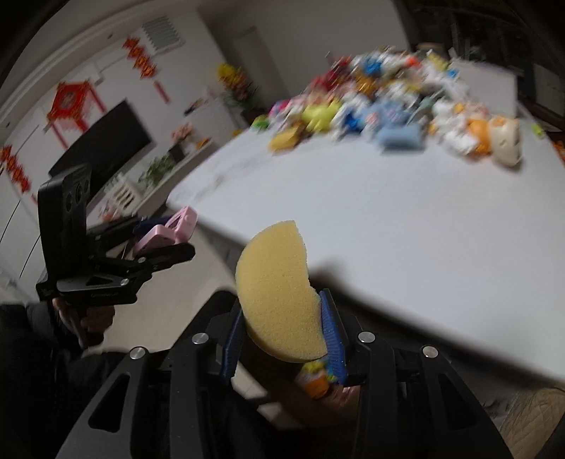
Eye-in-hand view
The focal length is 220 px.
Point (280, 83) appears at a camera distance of 327 cm.
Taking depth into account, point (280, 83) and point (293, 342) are 444 cm apart.
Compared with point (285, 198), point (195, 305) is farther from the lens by 104 cm.
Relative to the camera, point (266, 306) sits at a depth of 11 cm.
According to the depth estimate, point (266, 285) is 11 cm from the camera.
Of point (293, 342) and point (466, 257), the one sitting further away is point (466, 257).
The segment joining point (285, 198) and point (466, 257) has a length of 20 cm.
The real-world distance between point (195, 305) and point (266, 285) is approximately 136 cm.
